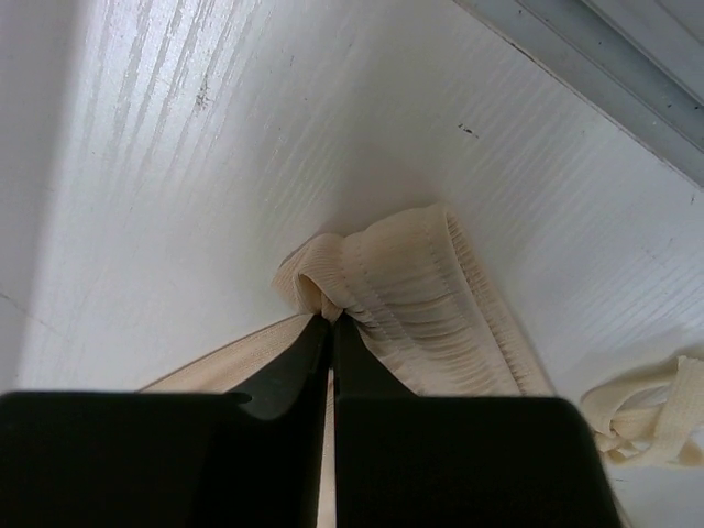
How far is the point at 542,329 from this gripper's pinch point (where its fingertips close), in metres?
0.080

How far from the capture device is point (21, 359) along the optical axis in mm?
161

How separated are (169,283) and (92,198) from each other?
0.114 feet

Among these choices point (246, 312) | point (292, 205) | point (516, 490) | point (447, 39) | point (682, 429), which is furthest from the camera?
point (682, 429)

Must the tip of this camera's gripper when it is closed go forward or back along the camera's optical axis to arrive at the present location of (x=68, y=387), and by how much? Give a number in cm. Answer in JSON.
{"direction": "forward", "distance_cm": 2.2}

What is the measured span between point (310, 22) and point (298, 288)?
0.075 meters

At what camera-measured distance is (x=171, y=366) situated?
0.546ft

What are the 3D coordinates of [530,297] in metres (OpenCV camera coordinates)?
(0.064, 0.010, 0.153)

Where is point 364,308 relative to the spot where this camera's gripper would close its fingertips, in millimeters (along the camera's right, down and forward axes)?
(10, -4, -10)

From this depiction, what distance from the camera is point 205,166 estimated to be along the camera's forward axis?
0.120m

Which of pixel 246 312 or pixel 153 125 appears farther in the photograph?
pixel 246 312

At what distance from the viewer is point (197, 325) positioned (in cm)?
15.4

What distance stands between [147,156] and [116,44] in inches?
1.09

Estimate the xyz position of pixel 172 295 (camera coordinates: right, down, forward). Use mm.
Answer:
(-61, 8, 146)

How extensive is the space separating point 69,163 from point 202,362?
0.083 meters

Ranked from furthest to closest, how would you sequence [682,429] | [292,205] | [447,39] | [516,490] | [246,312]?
[682,429], [246,312], [292,205], [447,39], [516,490]

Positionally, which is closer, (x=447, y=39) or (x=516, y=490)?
(x=516, y=490)

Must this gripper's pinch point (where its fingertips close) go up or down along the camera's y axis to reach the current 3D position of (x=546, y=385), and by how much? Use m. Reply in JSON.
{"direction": "down", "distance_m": 0.032}

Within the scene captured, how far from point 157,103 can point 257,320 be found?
3.03 inches

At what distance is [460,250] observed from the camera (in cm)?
13.6

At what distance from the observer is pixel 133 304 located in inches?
5.80

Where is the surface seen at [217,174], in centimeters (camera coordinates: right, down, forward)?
(-3.8, -2.7, 12.1)

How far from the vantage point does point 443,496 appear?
1.14 inches

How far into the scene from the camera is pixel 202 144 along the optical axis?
11.6cm

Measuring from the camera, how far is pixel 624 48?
118 mm

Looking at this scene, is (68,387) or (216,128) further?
(68,387)

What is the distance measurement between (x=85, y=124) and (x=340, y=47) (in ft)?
0.228
